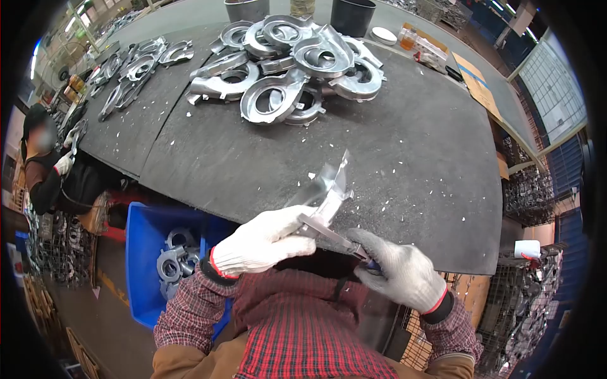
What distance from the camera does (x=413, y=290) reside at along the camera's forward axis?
0.694 feet

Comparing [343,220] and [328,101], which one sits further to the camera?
[328,101]

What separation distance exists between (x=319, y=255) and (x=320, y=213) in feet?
1.07

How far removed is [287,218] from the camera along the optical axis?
0.25 meters

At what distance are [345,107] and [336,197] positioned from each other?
34.4 centimetres

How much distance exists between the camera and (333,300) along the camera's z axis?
0.45m

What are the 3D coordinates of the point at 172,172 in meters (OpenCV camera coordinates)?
(-0.332, -0.046, 0.433)

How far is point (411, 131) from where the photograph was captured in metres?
0.49

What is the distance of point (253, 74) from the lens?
481 millimetres

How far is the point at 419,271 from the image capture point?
0.722ft

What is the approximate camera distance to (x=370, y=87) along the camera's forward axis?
412 millimetres

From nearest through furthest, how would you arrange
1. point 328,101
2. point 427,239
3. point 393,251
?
1. point 393,251
2. point 427,239
3. point 328,101

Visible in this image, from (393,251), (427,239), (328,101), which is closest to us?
(393,251)

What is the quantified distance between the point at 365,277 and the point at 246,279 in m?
0.39

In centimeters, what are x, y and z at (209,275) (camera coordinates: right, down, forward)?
(-13.0, 12.3, 24.1)

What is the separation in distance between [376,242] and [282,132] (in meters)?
0.34

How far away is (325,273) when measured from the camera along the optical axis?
1.760ft

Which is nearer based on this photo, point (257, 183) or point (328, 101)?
point (257, 183)

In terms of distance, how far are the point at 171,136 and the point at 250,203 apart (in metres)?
0.33

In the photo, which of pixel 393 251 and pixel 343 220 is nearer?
pixel 393 251

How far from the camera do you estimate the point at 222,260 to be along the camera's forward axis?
241mm

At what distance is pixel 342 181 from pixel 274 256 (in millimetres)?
148

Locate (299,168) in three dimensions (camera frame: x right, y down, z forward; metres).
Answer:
(0.002, -0.048, 0.445)
